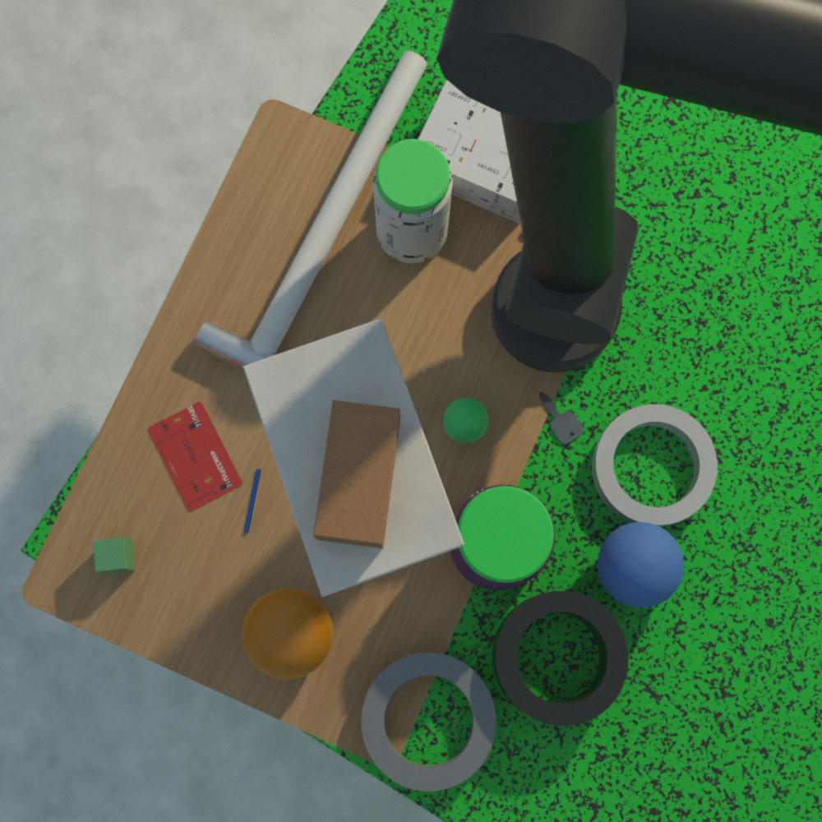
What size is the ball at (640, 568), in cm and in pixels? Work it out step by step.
Actual size: about 7.1 cm
Edge pixels: (640, 522), (640, 607)
Size in pixels = 607 - 522 = 85 px
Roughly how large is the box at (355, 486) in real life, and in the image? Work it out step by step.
Actual size: about 9.2 cm
Edge pixels: (348, 543), (366, 404)
Size in pixels = sqrt((366 - 348)^2 + (543 - 404)^2) = 140 px
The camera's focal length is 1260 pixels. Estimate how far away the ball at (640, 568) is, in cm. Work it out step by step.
Depth = focal length * actual size / size in pixels = 1260 * 7.1 / 85 = 105.2 cm
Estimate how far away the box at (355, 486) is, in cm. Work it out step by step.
Depth = focal length * actual size / size in pixels = 1260 * 9.2 / 140 = 82.8 cm
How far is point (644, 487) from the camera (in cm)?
112.4
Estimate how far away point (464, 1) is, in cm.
58.7
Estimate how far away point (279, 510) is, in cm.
111.9
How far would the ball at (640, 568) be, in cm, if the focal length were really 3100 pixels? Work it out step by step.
Depth = focal length * actual size / size in pixels = 3100 * 7.1 / 85 = 258.9 cm
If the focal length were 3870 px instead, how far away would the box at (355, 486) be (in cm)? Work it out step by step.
Depth = focal length * actual size / size in pixels = 3870 * 9.2 / 140 = 254.3 cm
